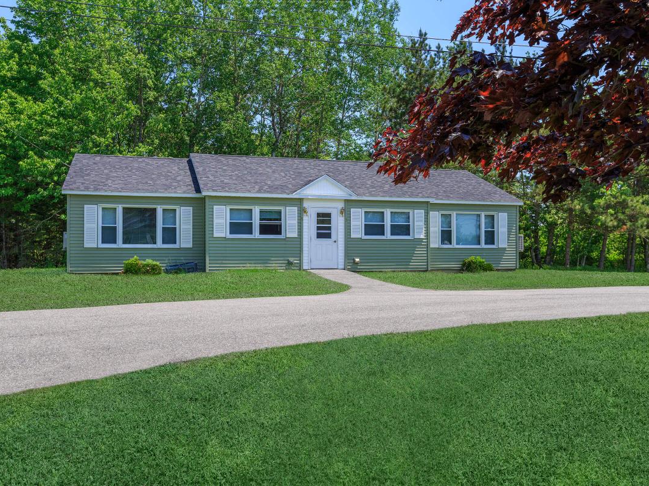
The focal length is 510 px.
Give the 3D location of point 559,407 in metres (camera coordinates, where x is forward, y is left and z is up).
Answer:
(4.12, -1.89, -1.33)

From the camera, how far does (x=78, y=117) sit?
883 inches

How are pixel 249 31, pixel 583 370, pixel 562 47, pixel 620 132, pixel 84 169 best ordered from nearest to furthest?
pixel 562 47, pixel 620 132, pixel 583 370, pixel 84 169, pixel 249 31

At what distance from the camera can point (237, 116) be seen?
26486mm

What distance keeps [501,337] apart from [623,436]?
2774mm

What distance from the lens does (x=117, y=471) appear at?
125 inches

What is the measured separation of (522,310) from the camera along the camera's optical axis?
29.5 ft

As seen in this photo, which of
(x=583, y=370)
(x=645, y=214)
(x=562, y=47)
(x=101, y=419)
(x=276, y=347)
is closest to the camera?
(x=562, y=47)

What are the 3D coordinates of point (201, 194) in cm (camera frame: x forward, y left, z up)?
(1700, 411, 163)

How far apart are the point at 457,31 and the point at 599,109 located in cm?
102

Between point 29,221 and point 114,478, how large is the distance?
2368cm

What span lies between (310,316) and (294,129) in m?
23.2

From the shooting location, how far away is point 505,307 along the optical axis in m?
9.49

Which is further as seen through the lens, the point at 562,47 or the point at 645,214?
the point at 645,214

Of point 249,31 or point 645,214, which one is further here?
point 249,31

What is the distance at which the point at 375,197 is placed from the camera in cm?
1801

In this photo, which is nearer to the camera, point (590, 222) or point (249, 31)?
point (590, 222)

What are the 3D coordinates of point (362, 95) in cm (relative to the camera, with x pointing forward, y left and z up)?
(3024, -223, 873)

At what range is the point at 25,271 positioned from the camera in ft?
52.4

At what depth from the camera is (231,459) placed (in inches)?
129

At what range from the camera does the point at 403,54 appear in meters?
29.2

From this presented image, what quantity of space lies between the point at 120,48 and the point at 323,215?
1448 cm

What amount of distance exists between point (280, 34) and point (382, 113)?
7.20 meters
